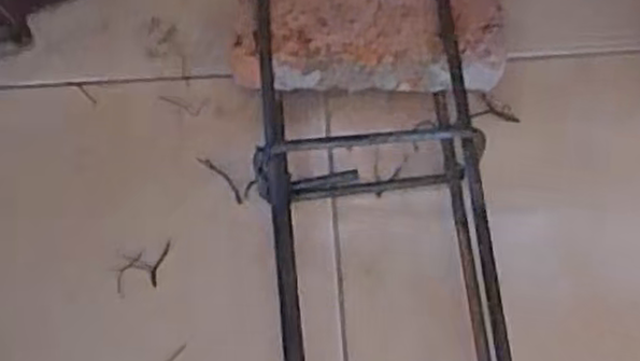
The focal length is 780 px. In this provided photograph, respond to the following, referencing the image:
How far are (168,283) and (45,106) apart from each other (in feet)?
0.540

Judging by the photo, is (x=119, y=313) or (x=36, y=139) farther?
(x=36, y=139)

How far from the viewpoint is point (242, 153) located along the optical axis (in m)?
0.544

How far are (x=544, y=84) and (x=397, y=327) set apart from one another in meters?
0.213

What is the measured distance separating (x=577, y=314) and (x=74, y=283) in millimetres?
327

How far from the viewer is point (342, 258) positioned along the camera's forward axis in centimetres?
50.8

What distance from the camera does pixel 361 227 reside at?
0.518m

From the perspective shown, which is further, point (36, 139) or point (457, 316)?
point (36, 139)

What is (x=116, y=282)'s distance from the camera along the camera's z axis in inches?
19.80

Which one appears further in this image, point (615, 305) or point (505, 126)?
point (505, 126)

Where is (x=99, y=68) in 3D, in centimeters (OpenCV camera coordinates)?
(-16.1, -8.2, 56.4)

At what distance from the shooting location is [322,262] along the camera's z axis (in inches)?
20.03

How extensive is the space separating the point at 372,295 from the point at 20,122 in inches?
10.97

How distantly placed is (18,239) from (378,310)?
0.801 feet

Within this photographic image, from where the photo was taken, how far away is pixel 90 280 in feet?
1.653

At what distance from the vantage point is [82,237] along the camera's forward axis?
1.700 ft

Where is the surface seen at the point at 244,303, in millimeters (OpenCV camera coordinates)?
(-48, 79, 499)

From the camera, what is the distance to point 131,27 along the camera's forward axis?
0.572 m

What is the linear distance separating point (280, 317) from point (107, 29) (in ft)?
0.822

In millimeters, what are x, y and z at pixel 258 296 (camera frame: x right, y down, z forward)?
(-40, 75, 499)

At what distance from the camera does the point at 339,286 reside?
501mm
